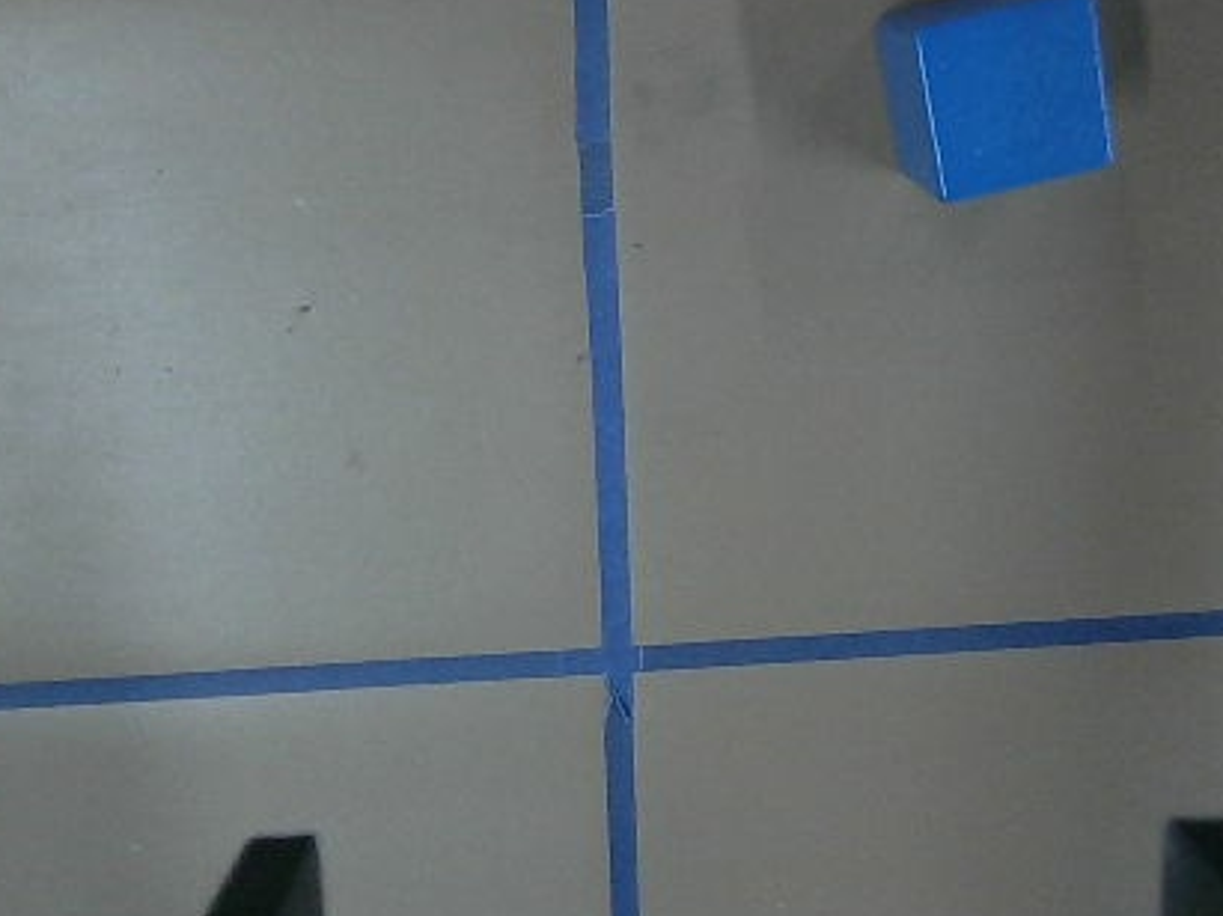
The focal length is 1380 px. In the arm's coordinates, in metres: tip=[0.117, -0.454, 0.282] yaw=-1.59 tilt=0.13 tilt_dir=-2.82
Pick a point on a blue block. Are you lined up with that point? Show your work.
Blue block: at (992, 75)
Where the gripper would land: (630, 337)
Error right in the image ~ 0.097 m
Error up in the image ~ 0.081 m
Image right, in the arm's axes = (cos(yaw), sin(yaw)) = (cos(-1.59), sin(-1.59)) = (-0.019, -1.000)
Image up, in the arm's axes = (-sin(yaw), cos(yaw)) = (1.000, -0.019)
Move = error right * image right + error up * image up = 0.097 * (-0.019, -1.000) + 0.081 * (1.000, -0.019) = (0.079, -0.099) m
Goal = tip + move = (0.117, -0.454) + (0.079, -0.099) = (0.196, -0.553) m
Distance to move = sqrt(0.079**2 + (-0.099)**2) = 0.127 m
Lined up (within 0.02 m)? 0.127 >= 0.02, so no
